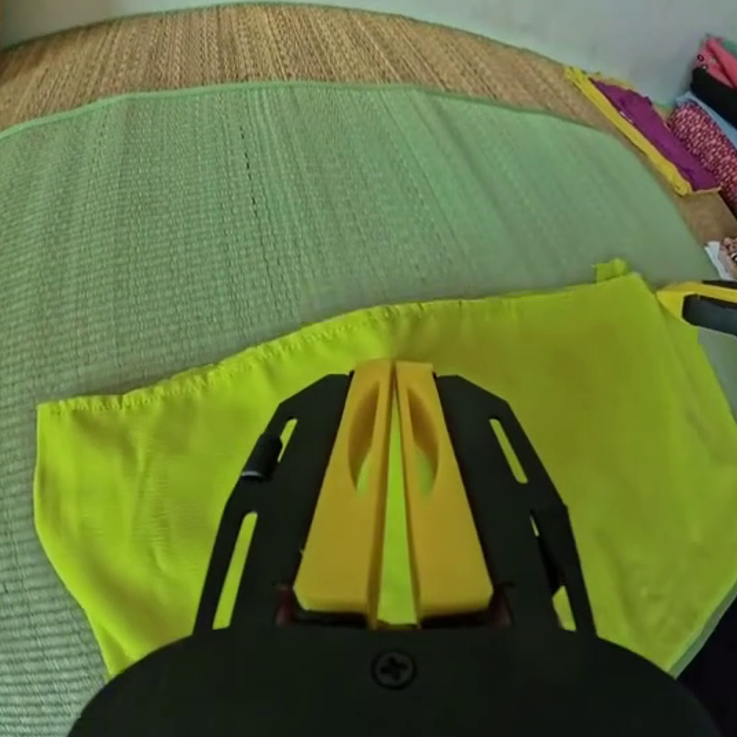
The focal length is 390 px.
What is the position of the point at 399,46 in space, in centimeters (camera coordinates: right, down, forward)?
(4.4, -55.8, 52.9)

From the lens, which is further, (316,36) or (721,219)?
(721,219)

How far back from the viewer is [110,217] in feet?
0.97

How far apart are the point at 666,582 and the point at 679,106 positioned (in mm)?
1365

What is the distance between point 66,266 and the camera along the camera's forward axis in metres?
0.27

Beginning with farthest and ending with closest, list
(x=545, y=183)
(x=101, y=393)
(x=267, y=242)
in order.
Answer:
(x=545, y=183)
(x=267, y=242)
(x=101, y=393)

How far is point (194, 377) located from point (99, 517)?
112 mm

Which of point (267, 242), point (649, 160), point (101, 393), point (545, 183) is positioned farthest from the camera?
point (649, 160)

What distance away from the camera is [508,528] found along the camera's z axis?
0.07 m

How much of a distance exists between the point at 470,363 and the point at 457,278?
0.10m

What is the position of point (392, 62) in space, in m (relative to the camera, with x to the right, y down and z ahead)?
(0.030, -0.486, 0.500)

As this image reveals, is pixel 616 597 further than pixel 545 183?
No

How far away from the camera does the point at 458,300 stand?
1.159 feet

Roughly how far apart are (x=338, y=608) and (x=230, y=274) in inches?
11.54

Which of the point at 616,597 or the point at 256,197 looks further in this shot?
the point at 256,197

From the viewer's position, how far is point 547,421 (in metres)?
0.31

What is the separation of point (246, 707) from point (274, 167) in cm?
41.3

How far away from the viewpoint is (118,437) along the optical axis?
0.720 feet

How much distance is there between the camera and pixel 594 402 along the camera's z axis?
1.086ft

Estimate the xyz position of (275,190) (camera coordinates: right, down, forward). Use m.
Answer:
(-0.092, -0.172, 0.347)

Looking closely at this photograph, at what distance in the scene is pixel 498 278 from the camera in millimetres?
377

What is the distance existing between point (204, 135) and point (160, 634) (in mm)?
449

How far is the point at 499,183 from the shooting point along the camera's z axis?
0.44 meters
